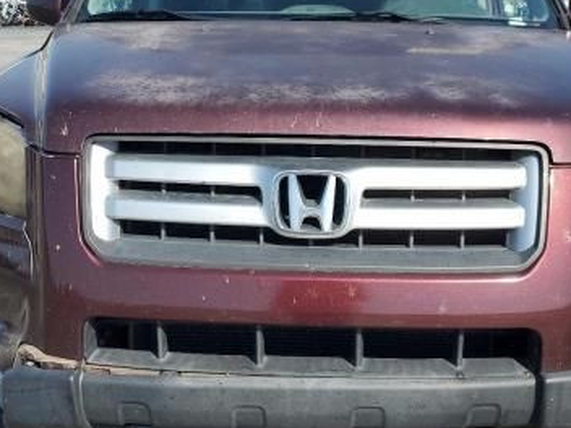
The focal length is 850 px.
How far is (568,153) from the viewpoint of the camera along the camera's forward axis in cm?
200

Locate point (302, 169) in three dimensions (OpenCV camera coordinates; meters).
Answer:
(0.04, -0.10, 1.98)

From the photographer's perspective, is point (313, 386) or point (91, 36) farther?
point (91, 36)

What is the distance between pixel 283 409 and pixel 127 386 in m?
0.36

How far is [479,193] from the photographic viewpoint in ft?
6.68

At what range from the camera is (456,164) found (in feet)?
6.57

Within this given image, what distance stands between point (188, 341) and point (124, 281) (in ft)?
0.73

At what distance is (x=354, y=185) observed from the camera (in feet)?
6.47

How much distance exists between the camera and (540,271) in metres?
1.99

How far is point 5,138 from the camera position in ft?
7.34

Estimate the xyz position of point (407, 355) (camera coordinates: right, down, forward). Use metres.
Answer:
(0.30, 0.34, 2.07)

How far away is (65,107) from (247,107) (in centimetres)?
45

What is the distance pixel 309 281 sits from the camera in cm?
197

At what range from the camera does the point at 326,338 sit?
2.06m

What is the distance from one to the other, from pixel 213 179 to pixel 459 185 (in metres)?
0.58

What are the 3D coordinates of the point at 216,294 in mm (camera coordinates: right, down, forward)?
(-159, 185, 1984)

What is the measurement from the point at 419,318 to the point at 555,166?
19.1 inches

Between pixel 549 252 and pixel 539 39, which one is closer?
pixel 549 252

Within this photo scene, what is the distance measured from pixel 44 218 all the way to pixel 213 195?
1.36 feet

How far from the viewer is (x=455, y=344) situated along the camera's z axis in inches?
79.7

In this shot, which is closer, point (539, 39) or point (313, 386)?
point (313, 386)
